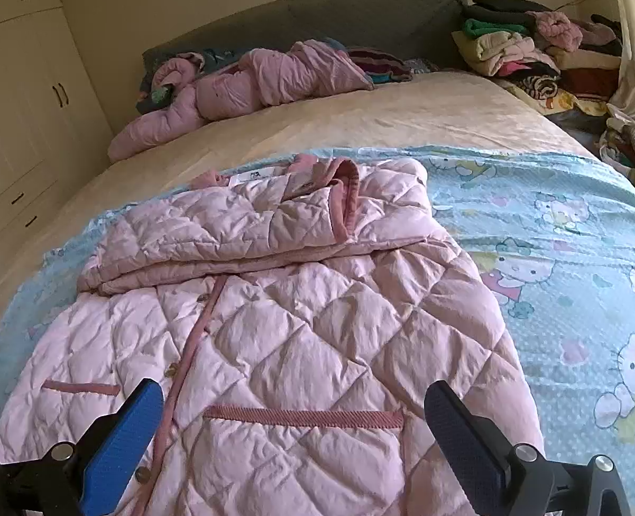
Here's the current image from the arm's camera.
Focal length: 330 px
Operator: Depth-wise, which is further back, the pink quilted coat seen at (275,349) or the bed seen at (402,116)?
1) the bed 2) the pink quilted coat
Robot: 1) the bed
Operator: Depth-wise, which is further back, the point at (315,68) or the point at (88,174)?
1) the point at (315,68) 2) the point at (88,174)
Robot: 2) the point at (88,174)
Operator: Depth-wise, which is further back, the point at (75,275) or the point at (153,504)?
1) the point at (153,504) 2) the point at (75,275)
Robot: 2) the point at (75,275)
